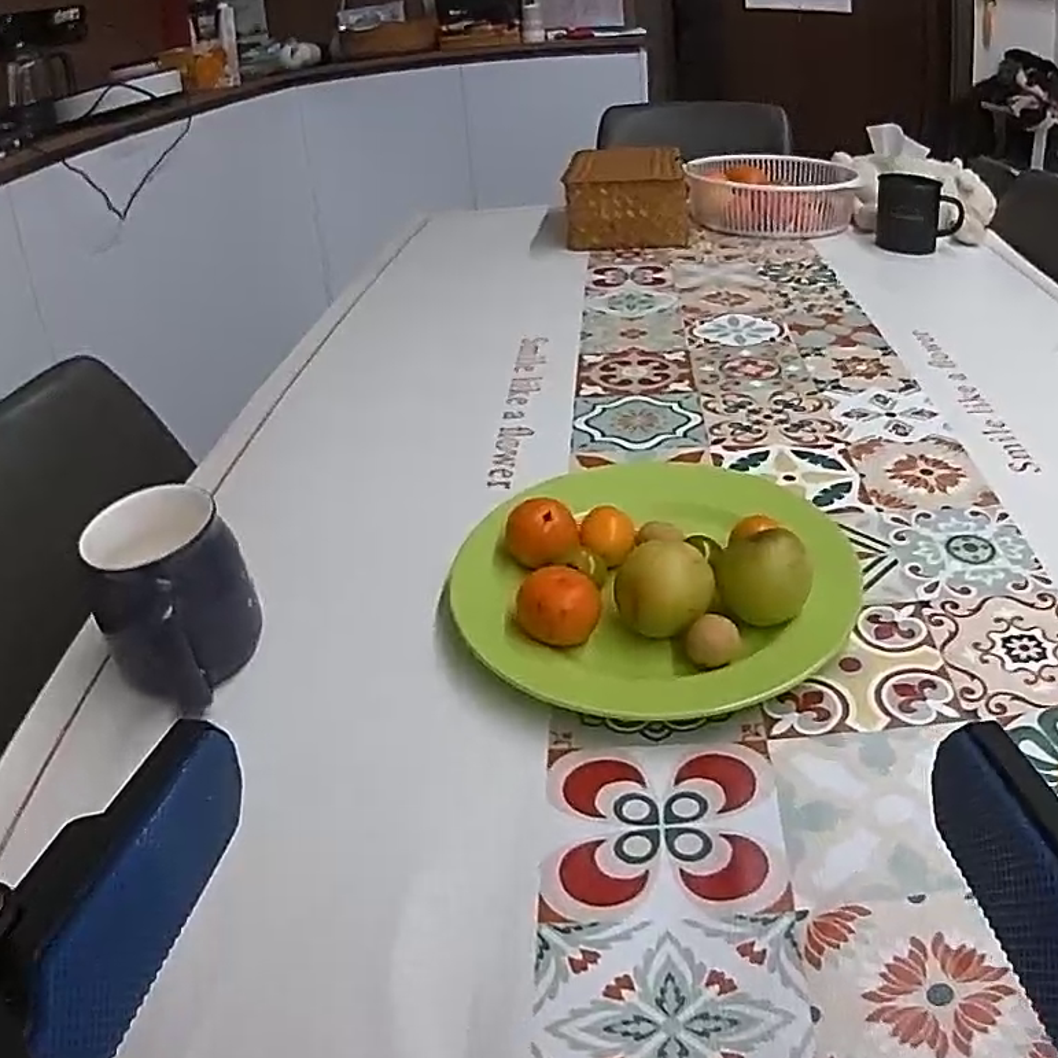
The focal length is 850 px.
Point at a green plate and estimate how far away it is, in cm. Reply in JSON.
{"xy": [622, 673], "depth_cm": 40.3}
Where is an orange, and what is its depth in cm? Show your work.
Position in the image: (561, 605)
Endpoints: (515, 606), (601, 606)
Span in pixels = 601 − 515 = 86 px
Physical span ≈ 4.3 cm
Depth = focal length × physical span / span in pixels = 850 × 4.3 / 86 = 42.5 cm
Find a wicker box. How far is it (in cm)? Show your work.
Position in the image: (622, 196)
Endpoints: (566, 198), (687, 196)
Span in pixels = √((687 − 566)² + (198 − 196)²) = 121 px
Physical span ≈ 15.4 cm
Depth = focal length × physical span / span in pixels = 850 × 15.4 / 121 = 108.2 cm
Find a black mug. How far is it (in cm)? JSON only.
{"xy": [165, 568], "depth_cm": 36.9}
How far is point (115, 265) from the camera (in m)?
1.201
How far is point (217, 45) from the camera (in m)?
1.599
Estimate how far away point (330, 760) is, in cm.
37.0
